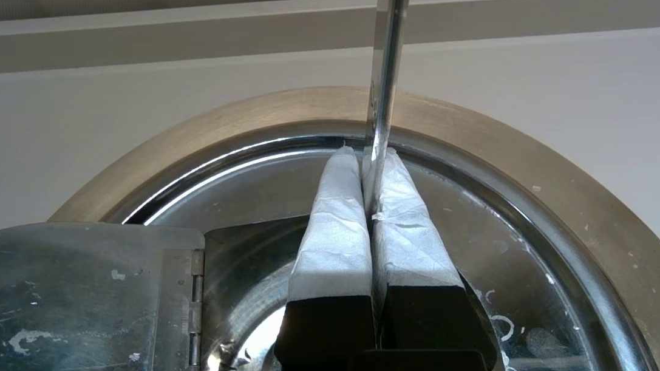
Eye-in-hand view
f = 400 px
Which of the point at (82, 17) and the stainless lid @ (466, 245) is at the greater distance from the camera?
I'd go with the point at (82, 17).
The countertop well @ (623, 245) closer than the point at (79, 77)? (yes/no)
Yes
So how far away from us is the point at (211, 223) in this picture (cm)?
19.1 cm, roughly.
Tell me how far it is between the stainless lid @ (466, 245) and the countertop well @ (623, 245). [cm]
Estimated: 6.7 cm.
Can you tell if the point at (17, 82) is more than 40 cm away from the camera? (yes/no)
No
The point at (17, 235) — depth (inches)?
Around 6.0 in.
